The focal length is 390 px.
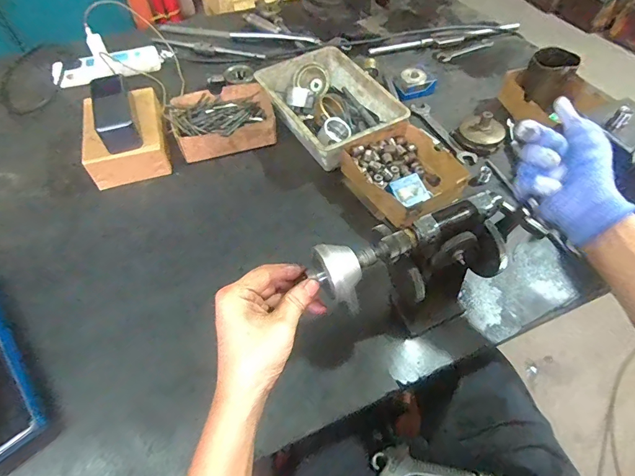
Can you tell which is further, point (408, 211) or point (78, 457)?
point (408, 211)

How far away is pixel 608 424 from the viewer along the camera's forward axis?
93.1 cm

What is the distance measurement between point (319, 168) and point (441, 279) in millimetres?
285

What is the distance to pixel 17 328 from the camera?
17.87 inches

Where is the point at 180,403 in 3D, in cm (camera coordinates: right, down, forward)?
(-16.0, 19.2, 45.1)

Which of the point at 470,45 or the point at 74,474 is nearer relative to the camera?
the point at 74,474

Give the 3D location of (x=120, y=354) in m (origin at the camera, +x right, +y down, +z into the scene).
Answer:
(-0.236, 0.139, 0.464)

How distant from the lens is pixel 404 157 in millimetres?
636

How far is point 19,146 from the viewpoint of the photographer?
27.26 inches

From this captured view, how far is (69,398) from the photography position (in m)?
0.42

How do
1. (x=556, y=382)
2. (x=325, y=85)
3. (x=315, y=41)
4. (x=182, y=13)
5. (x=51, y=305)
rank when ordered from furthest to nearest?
1. (x=182, y=13)
2. (x=556, y=382)
3. (x=315, y=41)
4. (x=325, y=85)
5. (x=51, y=305)

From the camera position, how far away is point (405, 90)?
756 mm

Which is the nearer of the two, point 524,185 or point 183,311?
point 524,185

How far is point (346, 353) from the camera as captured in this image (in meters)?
0.46

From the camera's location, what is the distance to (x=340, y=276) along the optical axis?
1.065 feet

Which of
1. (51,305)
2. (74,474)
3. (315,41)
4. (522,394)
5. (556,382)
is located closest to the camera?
(74,474)

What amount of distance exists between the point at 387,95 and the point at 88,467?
2.144 feet

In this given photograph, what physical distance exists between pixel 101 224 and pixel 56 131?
0.27 metres

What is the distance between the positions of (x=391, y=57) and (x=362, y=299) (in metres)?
0.61

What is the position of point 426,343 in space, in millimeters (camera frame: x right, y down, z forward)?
(135, 130, 480)

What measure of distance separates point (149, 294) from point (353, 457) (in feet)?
1.20

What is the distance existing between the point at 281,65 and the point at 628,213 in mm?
584

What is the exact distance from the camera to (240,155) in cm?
67.4
